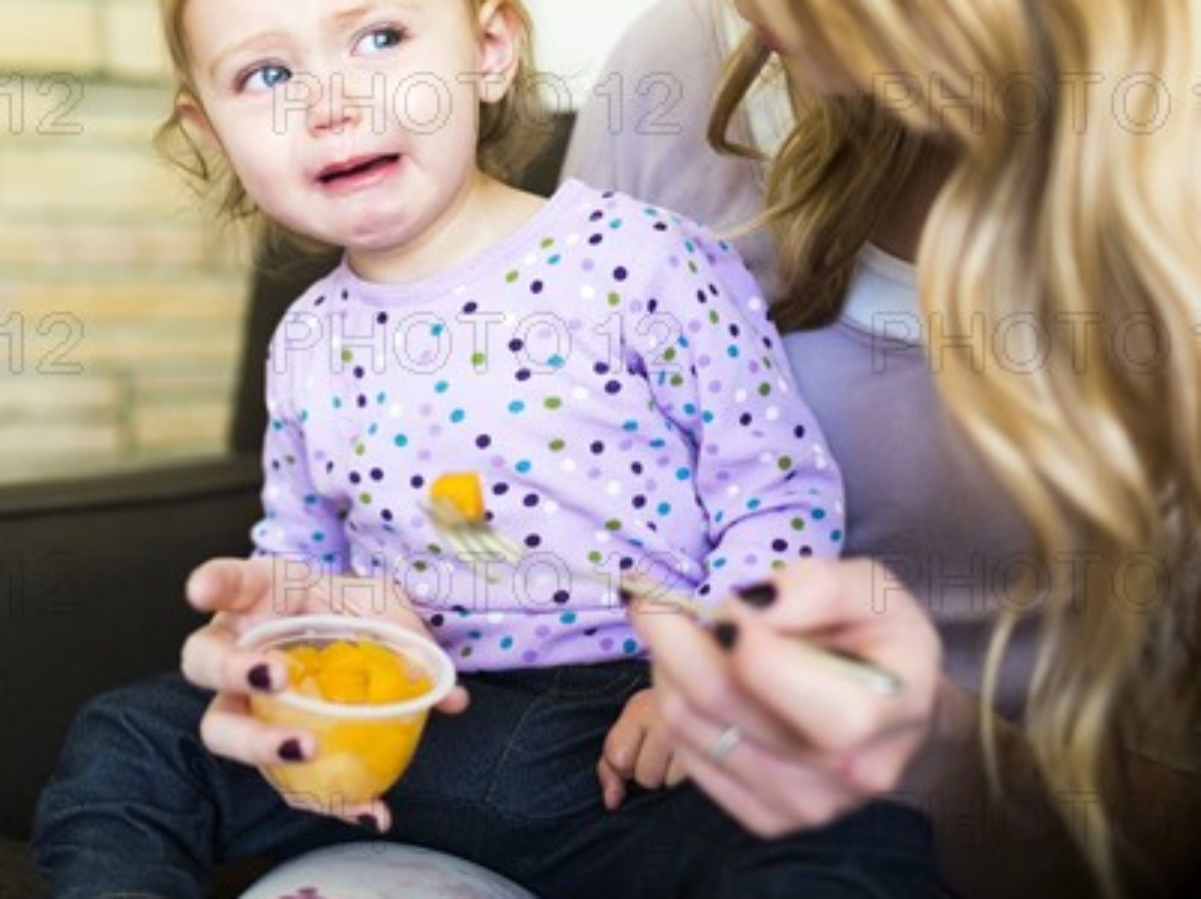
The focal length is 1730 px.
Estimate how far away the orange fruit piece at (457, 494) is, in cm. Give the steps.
Opposite edges: (428, 497), (485, 497)
Real size ≈ 3.0 cm
Size in the image = 485 − 428 = 57 px
Distance = focal length × real size ÷ size in the image = 1730 × 3.0 ÷ 57 = 91.1 cm
